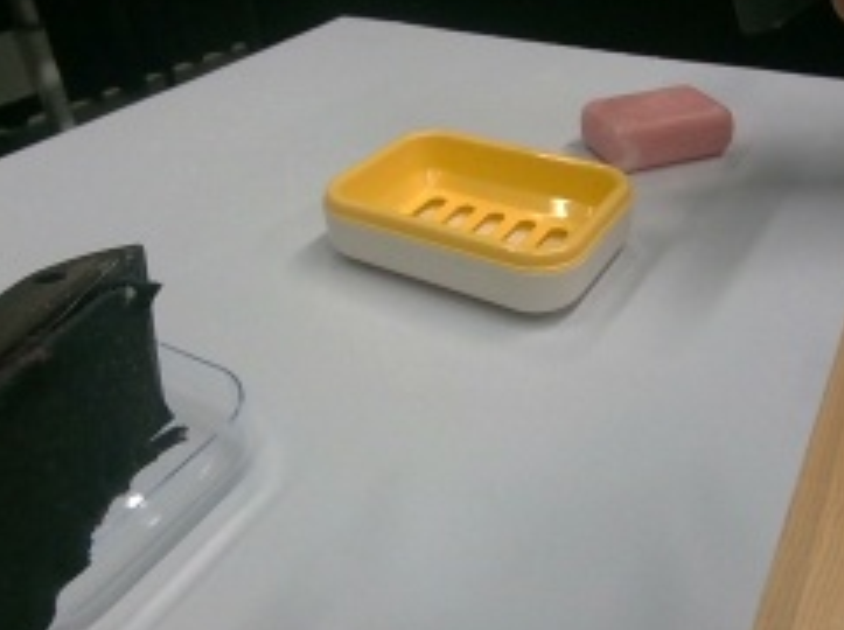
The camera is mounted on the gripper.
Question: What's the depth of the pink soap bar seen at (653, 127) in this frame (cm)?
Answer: That's 42.9cm.

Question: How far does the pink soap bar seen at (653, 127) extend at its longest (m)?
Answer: It comes to about 0.082m.

